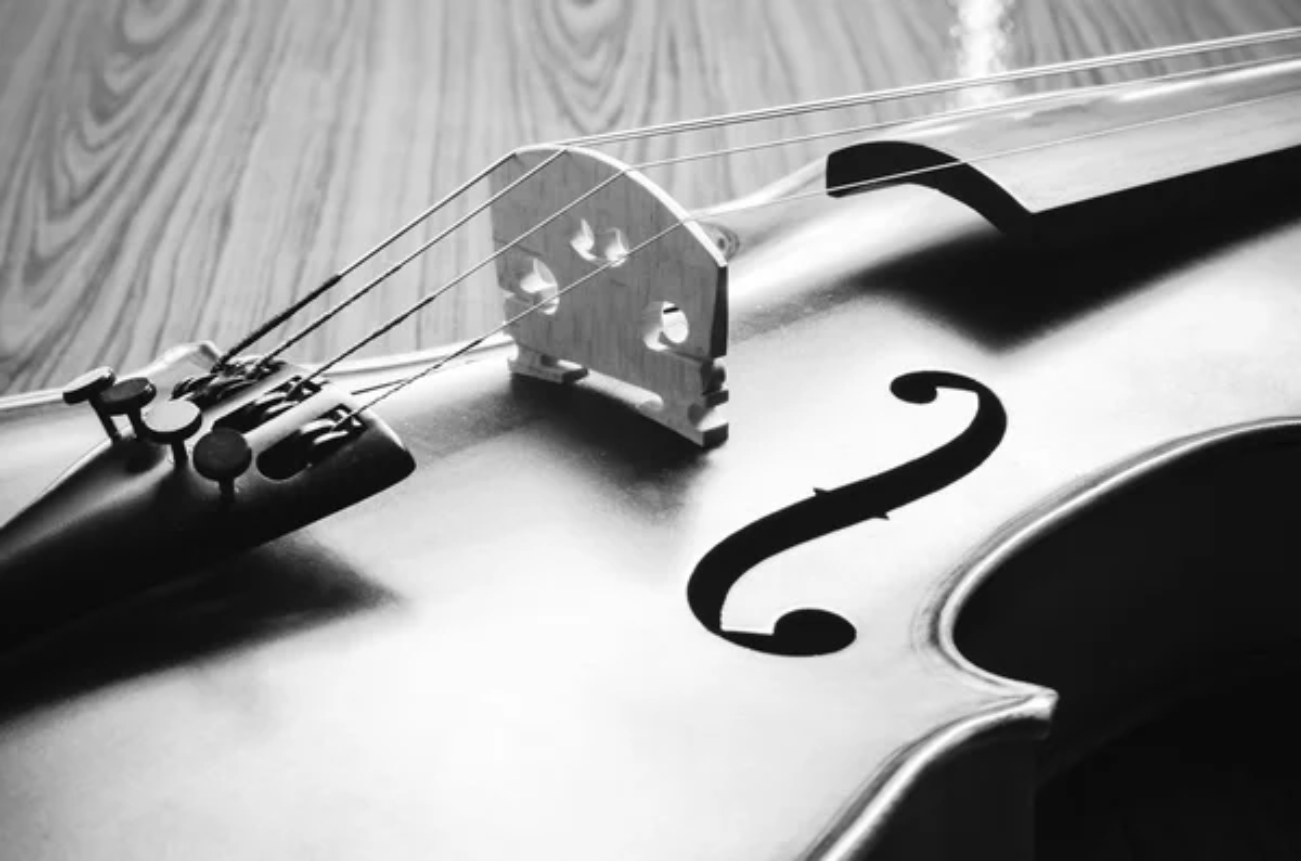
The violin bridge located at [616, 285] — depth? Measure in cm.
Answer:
23.1 cm
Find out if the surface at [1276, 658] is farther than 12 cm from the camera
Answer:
Yes
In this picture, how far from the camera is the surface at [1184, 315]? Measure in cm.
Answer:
26.2 cm
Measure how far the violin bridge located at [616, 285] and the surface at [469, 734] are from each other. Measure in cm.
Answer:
6.5 cm
